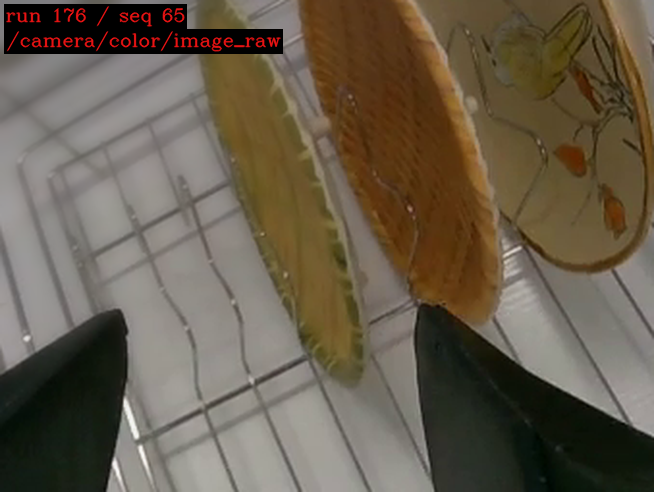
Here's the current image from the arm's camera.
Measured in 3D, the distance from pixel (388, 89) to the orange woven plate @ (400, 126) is 0.017 metres.
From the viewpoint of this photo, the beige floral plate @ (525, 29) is 0.303 metres away.
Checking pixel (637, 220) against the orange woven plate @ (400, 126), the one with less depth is pixel (637, 220).
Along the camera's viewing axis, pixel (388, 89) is 0.336 metres out.
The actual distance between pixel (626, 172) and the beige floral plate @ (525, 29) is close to 0.075 metres.
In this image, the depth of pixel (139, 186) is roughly 0.465 metres.
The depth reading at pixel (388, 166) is 0.369 metres.
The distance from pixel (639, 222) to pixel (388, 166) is 0.143 metres.
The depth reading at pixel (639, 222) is 0.249 metres.
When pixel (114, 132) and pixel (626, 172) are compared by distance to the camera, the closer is pixel (626, 172).
